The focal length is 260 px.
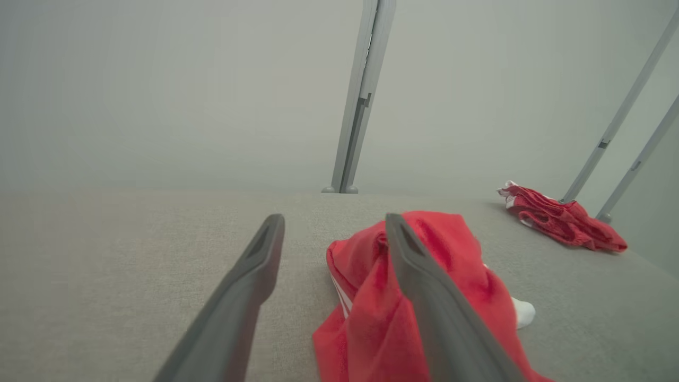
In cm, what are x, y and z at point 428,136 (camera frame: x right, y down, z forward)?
(25.8, -18.9, 74.4)

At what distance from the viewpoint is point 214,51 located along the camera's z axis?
50.9 centimetres

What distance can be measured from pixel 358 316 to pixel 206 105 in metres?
0.58

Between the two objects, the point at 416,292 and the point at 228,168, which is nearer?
the point at 416,292

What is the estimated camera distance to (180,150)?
23.00 inches

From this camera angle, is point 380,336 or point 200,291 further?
point 200,291

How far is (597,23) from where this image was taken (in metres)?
0.70

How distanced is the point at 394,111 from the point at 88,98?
0.66 metres

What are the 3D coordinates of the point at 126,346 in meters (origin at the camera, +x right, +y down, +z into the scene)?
(-0.138, 0.095, 0.165)

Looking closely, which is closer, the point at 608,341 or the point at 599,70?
the point at 608,341

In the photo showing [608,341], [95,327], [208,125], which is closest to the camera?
[95,327]

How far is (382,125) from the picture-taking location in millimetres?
693

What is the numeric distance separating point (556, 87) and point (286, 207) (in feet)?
3.04

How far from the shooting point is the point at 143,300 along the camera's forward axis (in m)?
0.20

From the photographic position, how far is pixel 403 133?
2.364 ft

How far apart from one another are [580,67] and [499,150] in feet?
1.11

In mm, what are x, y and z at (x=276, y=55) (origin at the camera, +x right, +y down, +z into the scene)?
(-129, -307, 542)

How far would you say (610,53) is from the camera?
76.3cm

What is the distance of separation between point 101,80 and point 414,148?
0.73m

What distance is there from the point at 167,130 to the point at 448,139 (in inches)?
28.54

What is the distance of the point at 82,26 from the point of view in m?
0.43

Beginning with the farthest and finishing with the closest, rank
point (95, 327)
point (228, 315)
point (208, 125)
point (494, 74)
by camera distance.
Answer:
point (494, 74) > point (208, 125) > point (95, 327) > point (228, 315)

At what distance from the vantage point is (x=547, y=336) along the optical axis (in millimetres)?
230
